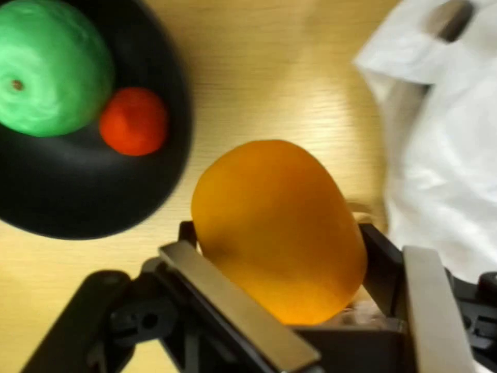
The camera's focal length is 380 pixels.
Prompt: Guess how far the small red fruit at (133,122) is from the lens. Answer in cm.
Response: 22.9 centimetres.

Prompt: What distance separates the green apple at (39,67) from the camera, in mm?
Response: 197 millimetres.

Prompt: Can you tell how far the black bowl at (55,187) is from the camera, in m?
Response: 0.285 metres.

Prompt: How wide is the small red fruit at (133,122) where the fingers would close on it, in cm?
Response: 4.2 centimetres.

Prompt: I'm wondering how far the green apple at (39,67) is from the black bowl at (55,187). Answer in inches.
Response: 4.4 inches.

